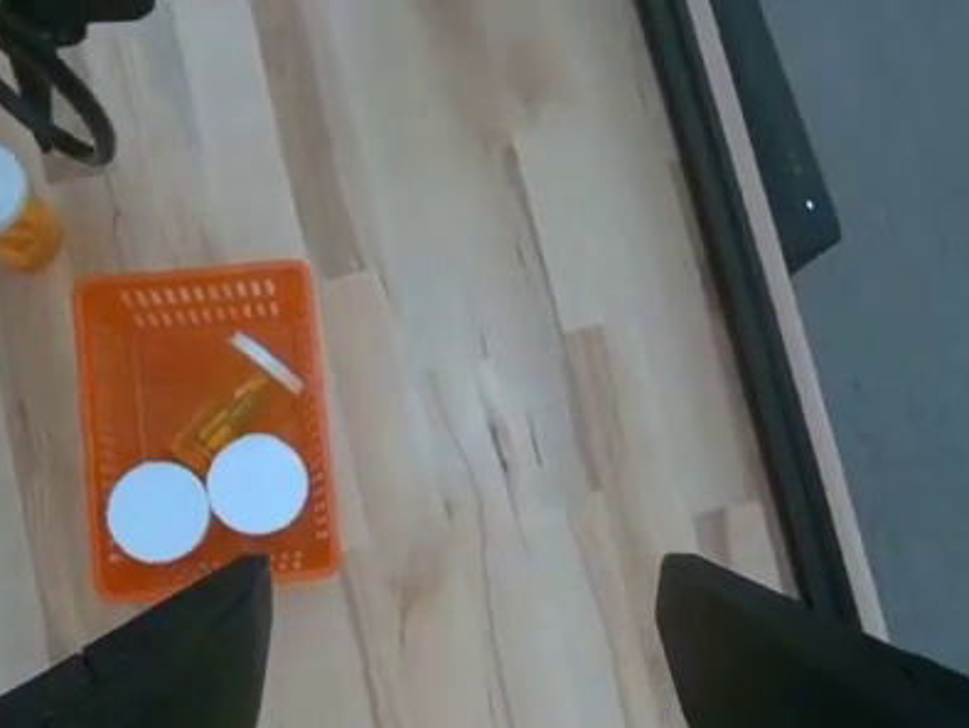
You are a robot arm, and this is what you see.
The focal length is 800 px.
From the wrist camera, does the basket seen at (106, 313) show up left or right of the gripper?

Left.

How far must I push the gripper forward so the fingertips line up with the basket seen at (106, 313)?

Approx. 29.7 cm.

